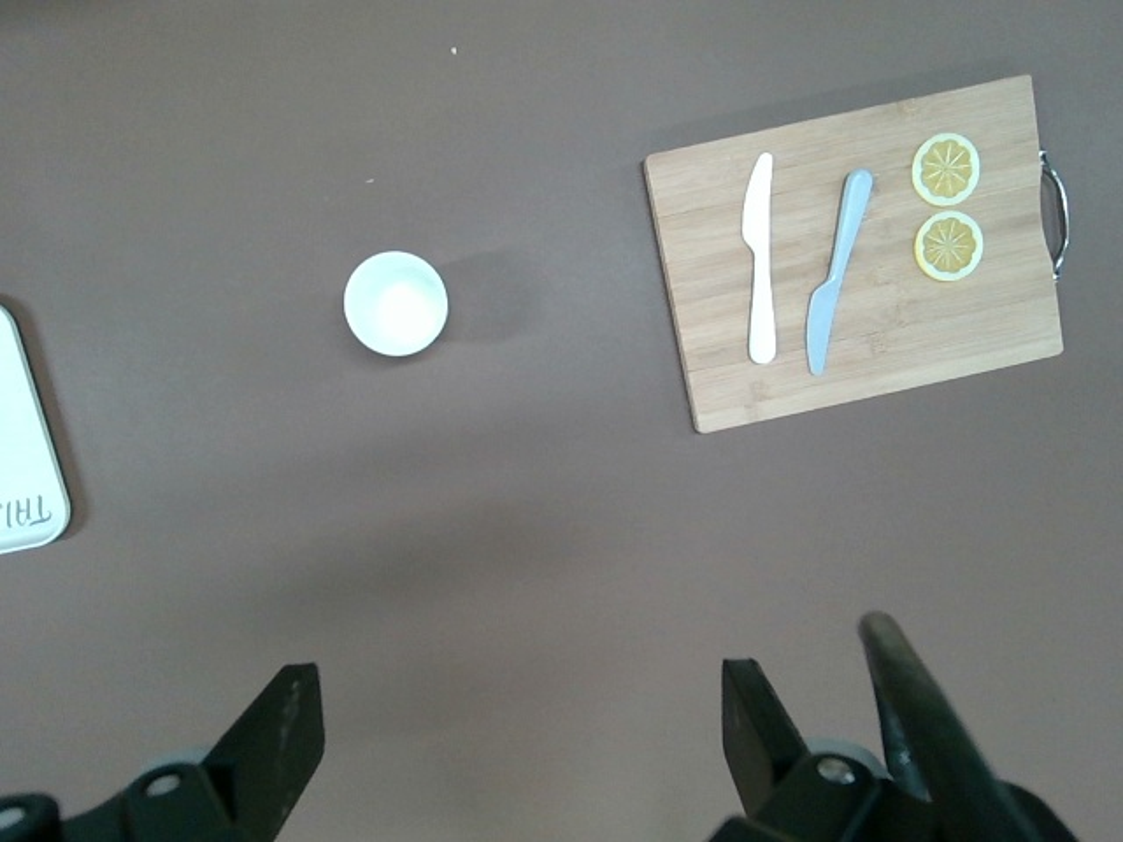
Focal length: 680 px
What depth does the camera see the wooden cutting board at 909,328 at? 58.0 cm
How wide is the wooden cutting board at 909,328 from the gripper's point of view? 32.7 cm
